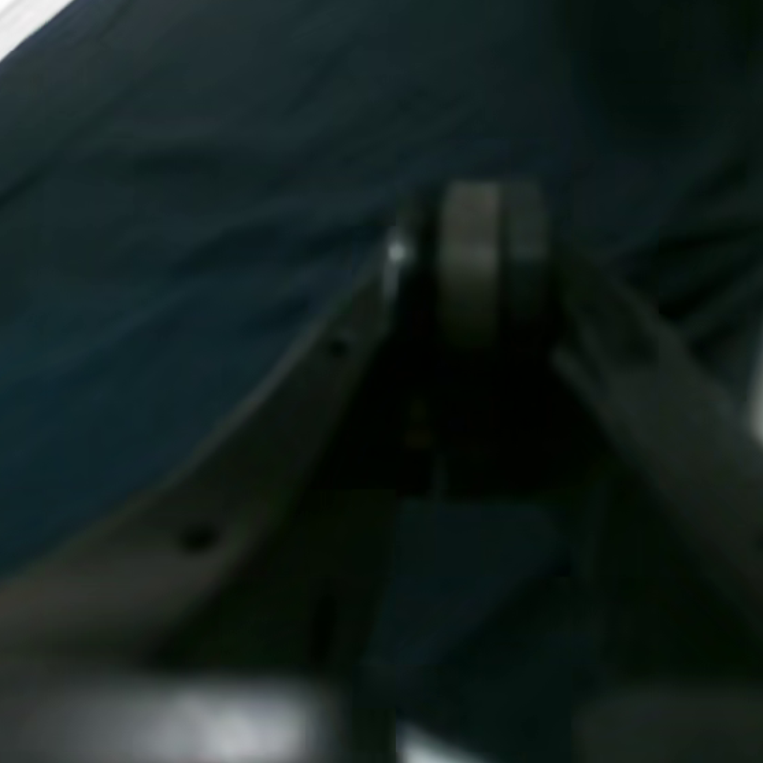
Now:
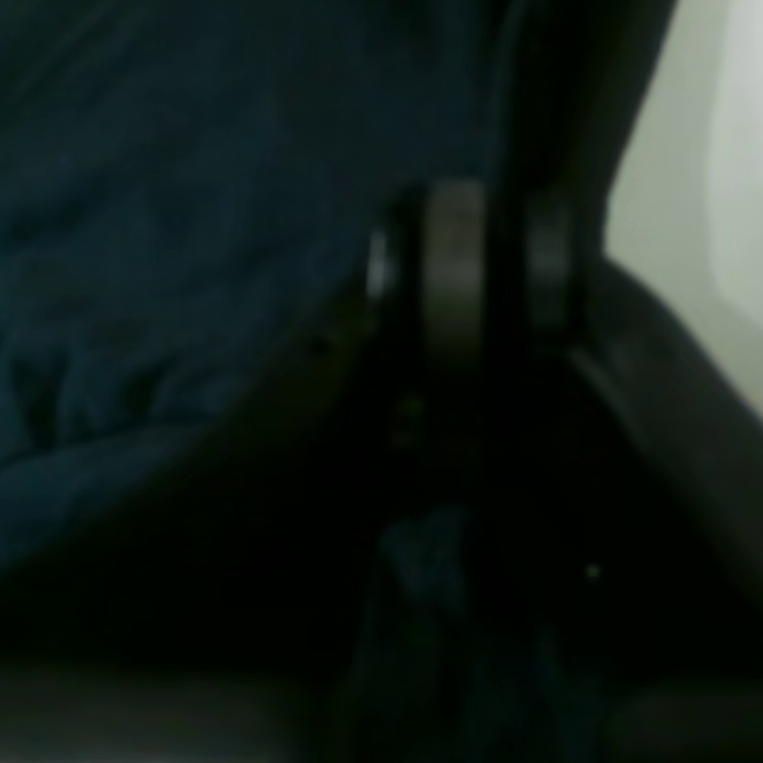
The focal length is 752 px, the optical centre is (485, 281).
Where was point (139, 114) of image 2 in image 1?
[444, 178]
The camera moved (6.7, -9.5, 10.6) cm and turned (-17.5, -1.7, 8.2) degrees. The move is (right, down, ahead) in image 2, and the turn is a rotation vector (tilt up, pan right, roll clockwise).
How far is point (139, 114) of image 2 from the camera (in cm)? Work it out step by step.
In image 1: (444, 178)
Lens distortion: small
With the camera's turn undone = (444, 178) rotated by (17.5, 1.7, -8.2) degrees = (431, -67)
Shift in x = 431 - 139 = 292 px
Pixels from centre = 431 - 485 = -54 px
Depth = (focal length * move right - pixels from centre * move ahead) / shift = (752 * 6.7 - (-54) * 10.6) / 292 = (5038.4 - (-572.4)) / 292 = 5610.8 / 292 = 19.2 cm
